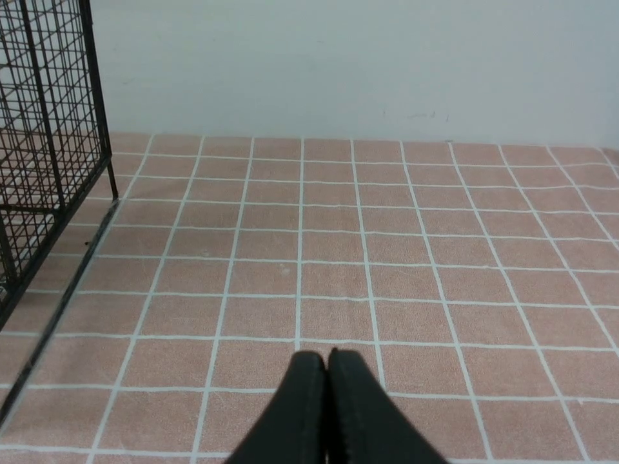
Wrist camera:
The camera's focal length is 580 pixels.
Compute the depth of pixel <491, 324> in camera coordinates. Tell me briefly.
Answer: The distance from the camera to pixel <491, 324> is 14.6 inches.
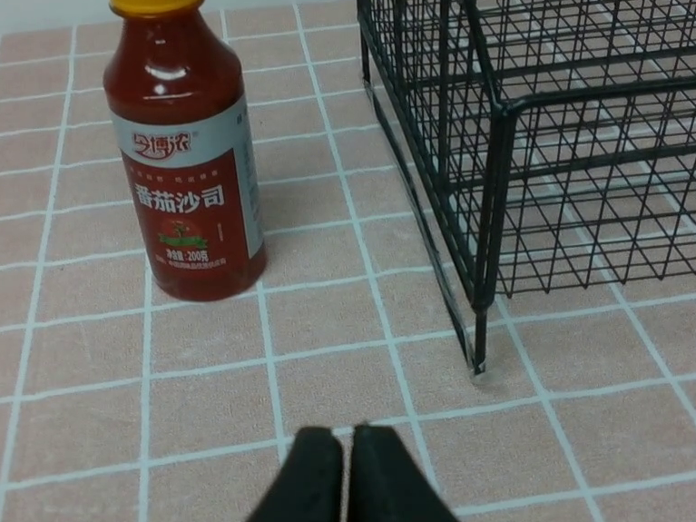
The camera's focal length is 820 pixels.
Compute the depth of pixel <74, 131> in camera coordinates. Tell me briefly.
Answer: The distance from the camera to pixel <74, 131> is 17.9 inches.
